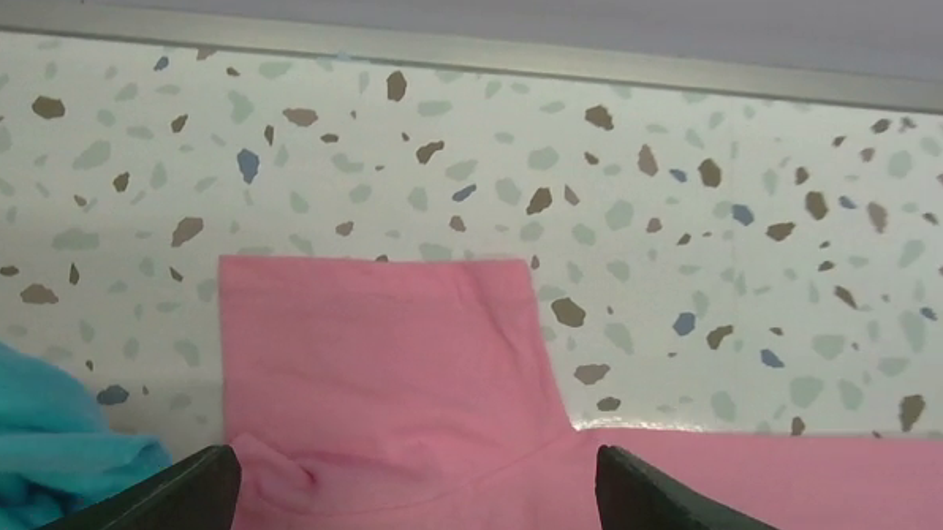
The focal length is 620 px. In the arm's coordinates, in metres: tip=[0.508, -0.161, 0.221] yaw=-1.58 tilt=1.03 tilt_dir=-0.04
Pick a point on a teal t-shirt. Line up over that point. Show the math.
Teal t-shirt: pixel (11, 464)
Where the gripper would land: (410, 468)
Offset right in the image ~ -0.098 m
Offset up in the image ~ -0.003 m
Image right, in the arm's axes = (cos(yaw), sin(yaw)) = (cos(-1.58), sin(-1.58)) = (-0.009, -1.000)
Image up, in the arm's axes = (-sin(yaw), cos(yaw)) = (1.000, -0.009)
Move = offset right * image right + offset up * image up = -0.098 * (-0.009, -1.000) + (-0.003) * (1.000, -0.009) = (-0.002, 0.098) m
New position = tip + move = (0.508, -0.161) + (-0.002, 0.098) = (0.506, -0.063) m
Distance to move = sqrt((-0.002)**2 + 0.098**2) = 0.098 m
Already lined up (within 0.02 m)? 0.098 >= 0.02, so no
